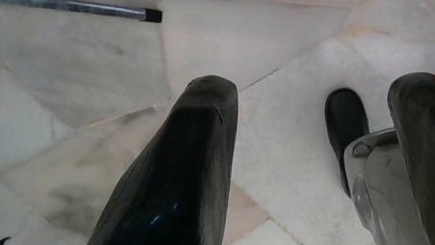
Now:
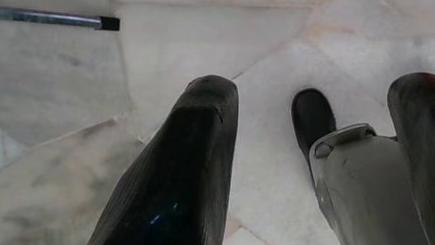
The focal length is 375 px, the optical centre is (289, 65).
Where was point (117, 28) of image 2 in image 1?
[160, 20]
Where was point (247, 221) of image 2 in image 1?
[276, 214]
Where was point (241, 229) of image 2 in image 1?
[269, 222]
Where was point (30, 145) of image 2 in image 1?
[76, 127]
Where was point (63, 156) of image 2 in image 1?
[105, 140]
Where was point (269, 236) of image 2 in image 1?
[297, 230]
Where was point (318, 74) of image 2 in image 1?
[353, 74]
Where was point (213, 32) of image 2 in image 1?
[252, 28]
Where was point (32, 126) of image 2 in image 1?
[78, 109]
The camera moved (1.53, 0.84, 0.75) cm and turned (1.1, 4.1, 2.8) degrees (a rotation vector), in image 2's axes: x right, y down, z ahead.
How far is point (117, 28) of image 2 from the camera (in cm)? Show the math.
In image 1: (160, 20)
Lens distortion: small
Corrected for the turn = (160, 20) rotated by (-1.1, -4.1, -2.8) degrees = (128, 33)
Parallax in x = 128 - 117 = 11 px
Pixels from centre = 128 - 289 = -161 px
Depth = (focal length × move right - pixels from centre × move ahead) / parallax = (375 × 1.53 - (-161) × 0.75) / 11 = (573.75 - (-120.75)) / 11 = 694.5 / 11 = 63.1 cm
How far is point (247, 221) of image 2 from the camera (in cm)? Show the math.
In image 1: (276, 214)
Lens distortion: small
Corrected for the turn = (276, 214) rotated by (-1.1, -4.1, -2.8) degrees = (256, 224)
Parallax in x = 256 - 247 = 9 px, too small to triangulate
Depth ≈ 64.4 cm
